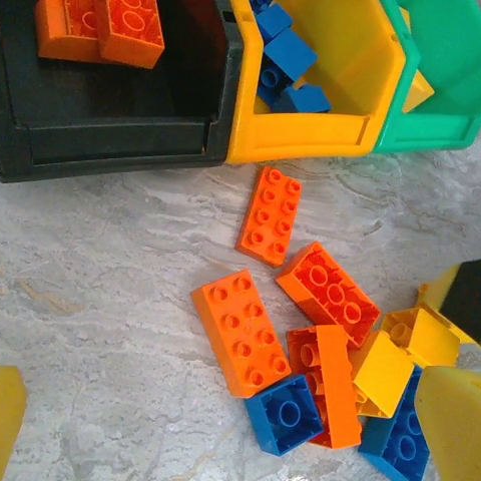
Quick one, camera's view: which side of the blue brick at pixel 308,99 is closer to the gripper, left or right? Left.
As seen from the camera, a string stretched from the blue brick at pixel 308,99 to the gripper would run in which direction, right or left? Left.
